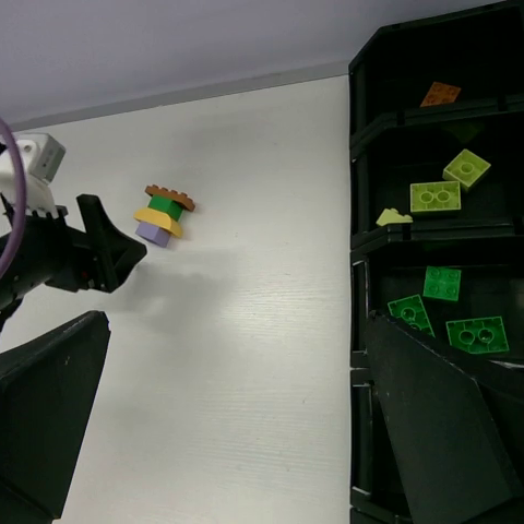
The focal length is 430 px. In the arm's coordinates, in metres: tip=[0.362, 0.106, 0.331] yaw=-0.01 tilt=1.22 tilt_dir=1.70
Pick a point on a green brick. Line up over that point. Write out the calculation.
Green brick: pixel (474, 335)
Going straight down, the gripper lands at: (346, 381)
Offset right in the picture ≈ 0.120 m
Offset up in the picture ≈ 0.035 m
Picture right, in the arm's axes = (cos(yaw), sin(yaw)) = (cos(-0.01), sin(-0.01)) = (1.000, -0.010)
Picture up, in the arm's axes = (-sin(yaw), cos(yaw)) = (0.010, 1.000)
Move = offset right × picture right + offset up × picture up = 0.120 × (1.000, -0.010) + 0.035 × (0.010, 1.000) = (0.120, 0.034) m
New position = tip + move = (0.362, 0.106) + (0.120, 0.034) = (0.482, 0.140) m
Length of the move = √(0.120² + 0.034²) = 0.125 m
Already lined up (within 0.02 m)? 0.125 ≥ 0.02, so no
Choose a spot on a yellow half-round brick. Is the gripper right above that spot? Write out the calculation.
Yellow half-round brick: pixel (149, 215)
Going straight down, the gripper lands at: (346, 381)
Offset right in the picture ≈ -0.228 m
Offset up in the picture ≈ 0.208 m
Picture right, in the arm's axes = (cos(yaw), sin(yaw)) = (cos(-0.01), sin(-0.01)) = (1.000, -0.010)
Picture up, in the arm's axes = (-sin(yaw), cos(yaw)) = (0.010, 1.000)
Move = offset right × picture right + offset up × picture up = -0.228 × (1.000, -0.010) + 0.208 × (0.010, 1.000) = (-0.226, 0.210) m
New position = tip + move = (0.362, 0.106) + (-0.226, 0.210) = (0.136, 0.316) m
Length of the move = √((-0.226)² + 0.210²) = 0.309 m
Lined up (within 0.02 m)? 0.309 ≥ 0.02, so no
